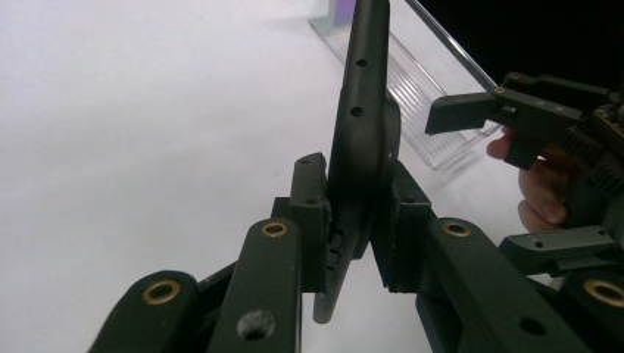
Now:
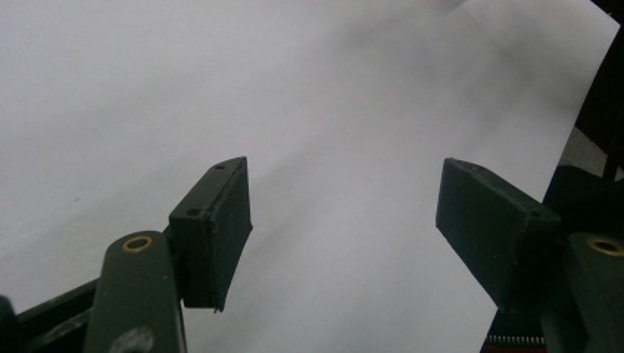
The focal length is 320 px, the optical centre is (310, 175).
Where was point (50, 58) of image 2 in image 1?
[90, 240]
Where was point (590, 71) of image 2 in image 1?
hidden
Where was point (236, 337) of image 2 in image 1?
out of view
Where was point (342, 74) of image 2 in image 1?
hidden
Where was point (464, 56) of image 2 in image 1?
hidden
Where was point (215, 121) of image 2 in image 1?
hidden
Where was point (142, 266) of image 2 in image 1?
on the gripper
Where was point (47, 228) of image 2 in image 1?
out of view
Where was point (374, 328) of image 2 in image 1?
out of view
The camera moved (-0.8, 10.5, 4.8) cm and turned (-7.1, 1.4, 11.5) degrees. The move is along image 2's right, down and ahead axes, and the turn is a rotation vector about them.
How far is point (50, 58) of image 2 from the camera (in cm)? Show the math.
Match in image 1: (90, 240)
Lens distortion: small
Corrected for the turn = (90, 240) rotated by (7.1, -1.4, -11.5) degrees = (98, 243)
Disparity in y = 243 - 58 = 185 px
Pixels from centre = 243 - 175 = 68 px
Depth = (focal length × move down - pixels from centre × move ahead) / disparity = (320 × 10.5 - 68 × 4.8) / 185 = (3360 - 326.4) / 185 = 3033.6 / 185 = 16.4 cm
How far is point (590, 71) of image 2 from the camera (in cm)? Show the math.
Match in image 1: hidden, so can't triangulate
Depth ≈ 32.9 cm
